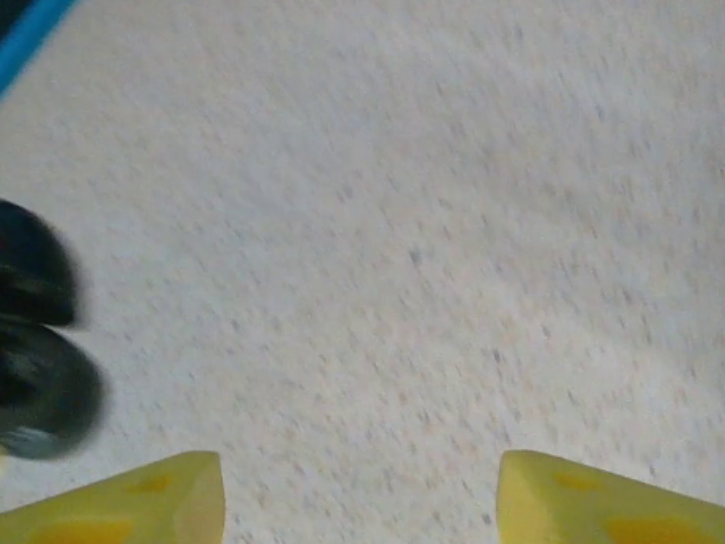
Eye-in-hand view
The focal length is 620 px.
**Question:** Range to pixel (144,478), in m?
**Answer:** 0.081 m or so.

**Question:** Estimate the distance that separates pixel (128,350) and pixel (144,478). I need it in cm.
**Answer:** Straight line: 33.7 cm.

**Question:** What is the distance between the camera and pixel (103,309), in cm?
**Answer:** Maybe 41.6 cm.

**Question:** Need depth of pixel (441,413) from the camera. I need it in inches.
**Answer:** It's 12.0 in away.

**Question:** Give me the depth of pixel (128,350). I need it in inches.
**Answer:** I'd estimate 15.5 in.

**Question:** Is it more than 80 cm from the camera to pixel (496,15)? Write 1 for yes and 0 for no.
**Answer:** 0

